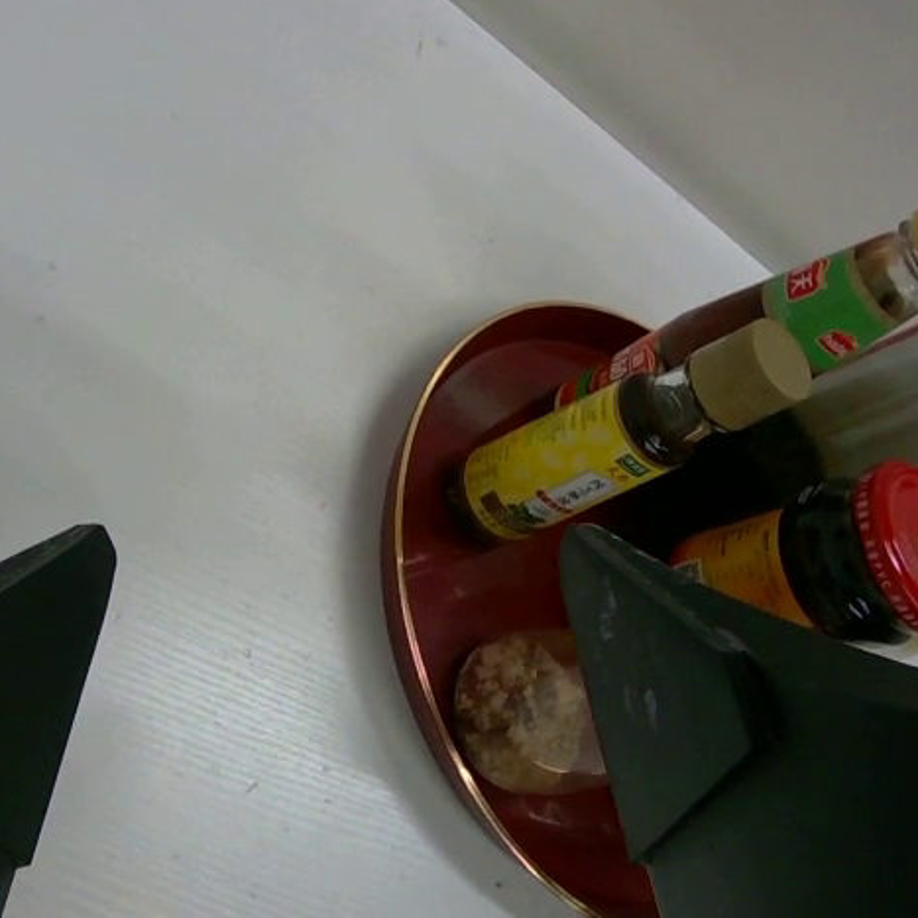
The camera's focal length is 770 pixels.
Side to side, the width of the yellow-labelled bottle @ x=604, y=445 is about four centimetres.
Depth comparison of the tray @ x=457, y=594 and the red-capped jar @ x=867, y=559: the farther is the tray.
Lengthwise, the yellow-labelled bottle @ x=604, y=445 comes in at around fifteen centimetres.
